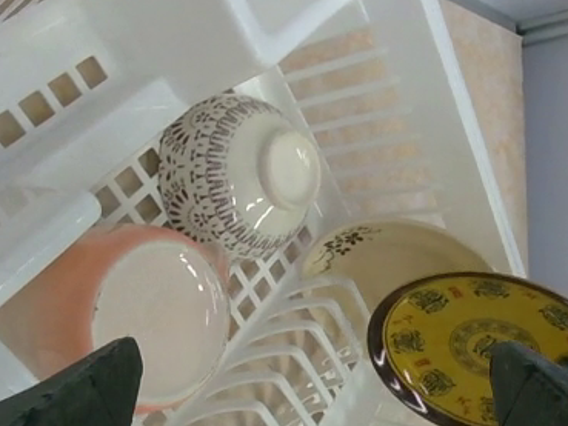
The small white patterned bowl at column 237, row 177 is positioned to the gripper's left.
The lateral shift required before the jaws line up with the brown-yellow plate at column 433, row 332 is 2.9 inches right.
Relative to the camera, the brown-yellow plate sits at a depth of 14.9 inches.
The approach depth from the fingertips to the small white patterned bowl is about 7.5 inches.
